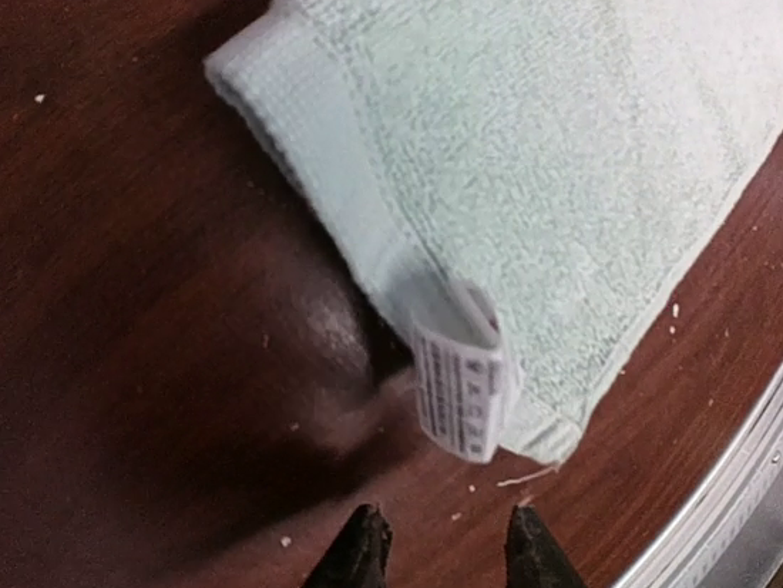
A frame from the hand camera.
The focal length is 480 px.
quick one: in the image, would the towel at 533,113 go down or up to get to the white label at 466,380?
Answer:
down
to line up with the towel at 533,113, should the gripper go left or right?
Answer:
right
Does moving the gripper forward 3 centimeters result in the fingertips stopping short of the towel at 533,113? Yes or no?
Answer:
yes
